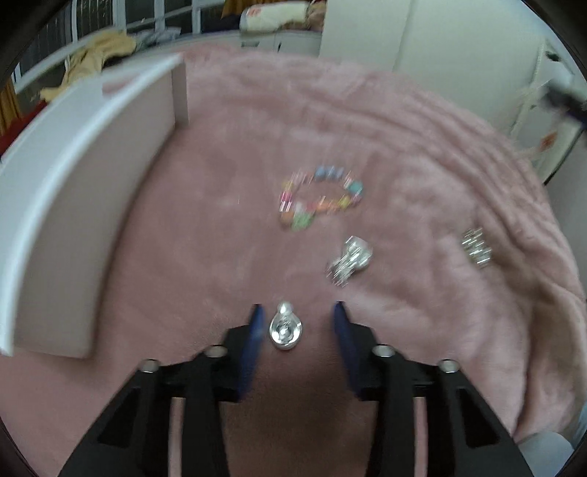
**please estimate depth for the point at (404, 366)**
roughly 65 mm

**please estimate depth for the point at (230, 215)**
roughly 166 mm

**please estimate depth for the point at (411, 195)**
roughly 193 mm

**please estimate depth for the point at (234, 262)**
roughly 148 mm

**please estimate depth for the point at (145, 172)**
roughly 181 mm

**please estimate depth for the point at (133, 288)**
roughly 129 mm

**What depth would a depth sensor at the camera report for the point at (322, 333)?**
roughly 130 mm

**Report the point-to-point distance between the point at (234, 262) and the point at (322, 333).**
roughly 74 mm

